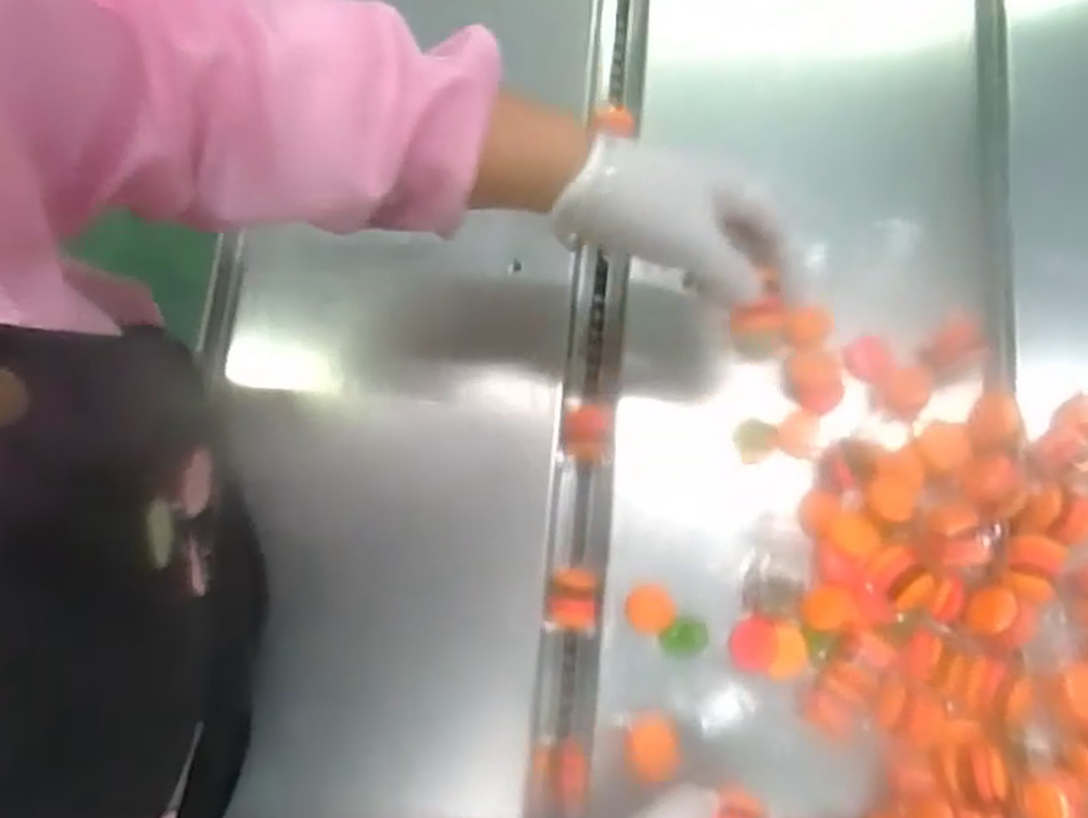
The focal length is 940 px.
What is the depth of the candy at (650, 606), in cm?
57.6
